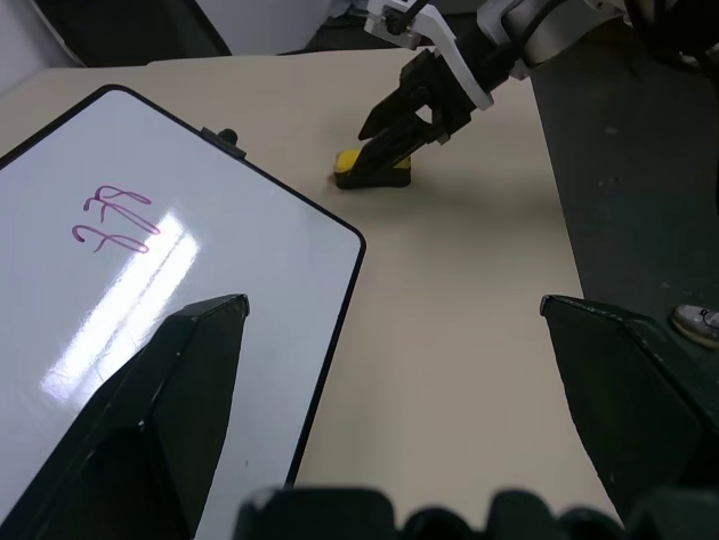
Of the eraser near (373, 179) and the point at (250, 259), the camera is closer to the point at (250, 259).
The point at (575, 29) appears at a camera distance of 0.291 m.
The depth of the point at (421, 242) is 0.340 m.
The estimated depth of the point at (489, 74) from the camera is 0.316 m.
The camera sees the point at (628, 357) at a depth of 0.072 m.
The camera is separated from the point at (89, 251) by 0.210 m.
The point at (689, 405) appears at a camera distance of 0.060 m.
